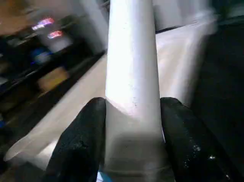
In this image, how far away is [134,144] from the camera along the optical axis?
8.8 centimetres

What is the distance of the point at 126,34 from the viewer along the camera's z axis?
0.374 ft

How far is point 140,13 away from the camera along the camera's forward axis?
4.68 inches

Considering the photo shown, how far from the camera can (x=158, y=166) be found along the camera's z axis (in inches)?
3.37

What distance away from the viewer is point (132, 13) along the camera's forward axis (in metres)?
0.118

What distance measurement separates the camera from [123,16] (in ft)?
0.390
